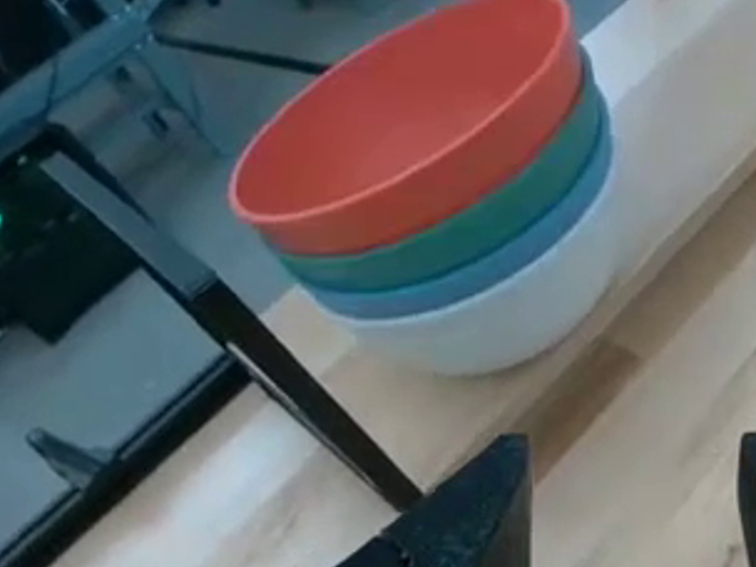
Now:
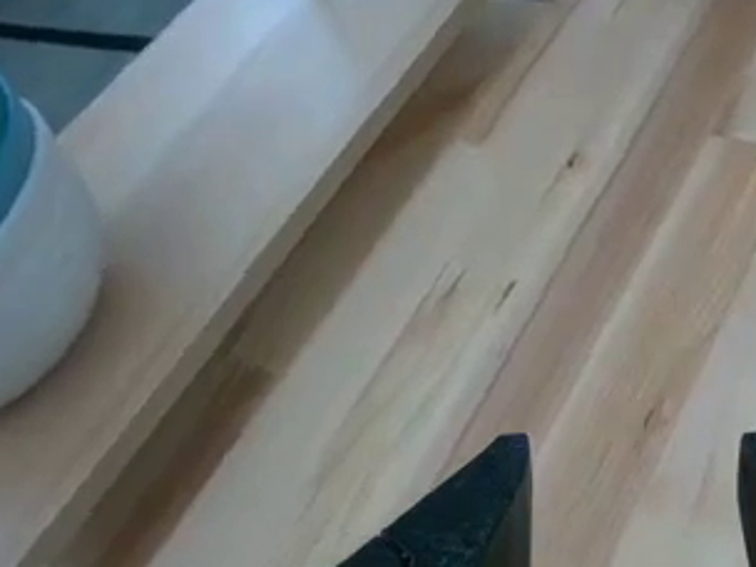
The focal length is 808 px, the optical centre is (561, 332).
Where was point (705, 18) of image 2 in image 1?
out of view
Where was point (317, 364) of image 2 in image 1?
[684, 353]
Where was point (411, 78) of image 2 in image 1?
out of view
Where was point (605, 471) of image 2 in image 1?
out of view
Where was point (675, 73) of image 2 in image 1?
out of view
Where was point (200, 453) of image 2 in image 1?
[576, 413]
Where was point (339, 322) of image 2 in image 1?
[706, 320]
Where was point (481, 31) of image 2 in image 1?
out of view
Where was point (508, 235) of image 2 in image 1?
out of view
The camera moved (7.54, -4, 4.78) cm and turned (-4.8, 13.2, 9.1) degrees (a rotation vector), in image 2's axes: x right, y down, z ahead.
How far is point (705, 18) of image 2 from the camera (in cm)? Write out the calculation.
Match in image 1: out of view, so can't triangulate
Estimated depth ≈ 42.5 cm
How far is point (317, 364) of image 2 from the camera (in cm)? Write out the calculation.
Match in image 1: (684, 353)
Lens distortion: small
Corrected for the turn = (684, 353) rotated by (4.8, -13.2, -9.1) degrees = (494, 280)
Shift in x = 494 − 317 = 177 px
Pixels from centre = 494 − 561 = -67 px
Depth = (focal length × move right − pixels from centre × move ahead) / shift = (808 × 7.54 − (-67) × 4.78) / 177 = (6092.32 − (-320.26)) / 177 = 6412.58 / 177 = 36.2 cm
